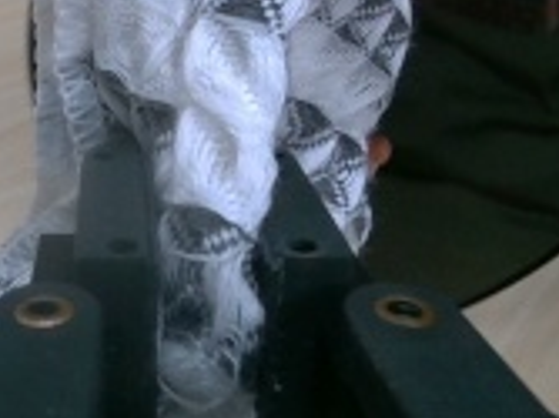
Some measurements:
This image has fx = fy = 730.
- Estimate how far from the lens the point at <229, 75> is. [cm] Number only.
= 8.8
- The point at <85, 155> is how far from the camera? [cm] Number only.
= 9.6
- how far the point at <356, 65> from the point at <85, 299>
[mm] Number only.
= 61
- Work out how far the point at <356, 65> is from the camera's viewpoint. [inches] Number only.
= 4.5
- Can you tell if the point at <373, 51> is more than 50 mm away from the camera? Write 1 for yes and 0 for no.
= 1
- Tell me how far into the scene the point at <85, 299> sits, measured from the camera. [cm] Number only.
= 7.0
